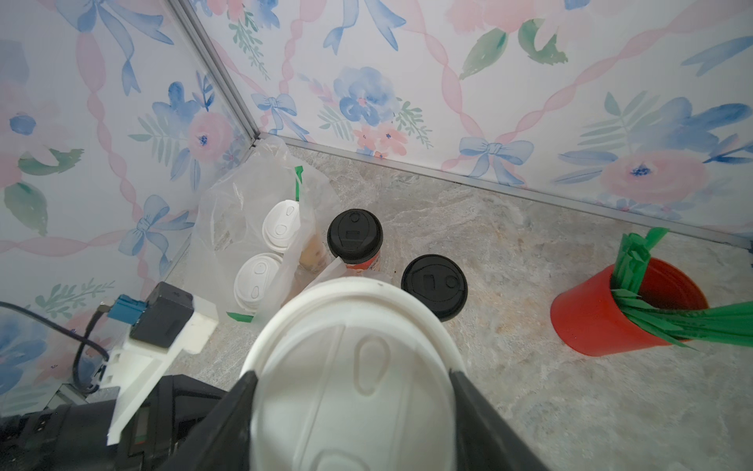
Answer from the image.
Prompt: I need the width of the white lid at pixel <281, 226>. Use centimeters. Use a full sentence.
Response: The real-world width of the white lid at pixel <281, 226> is close to 6cm.

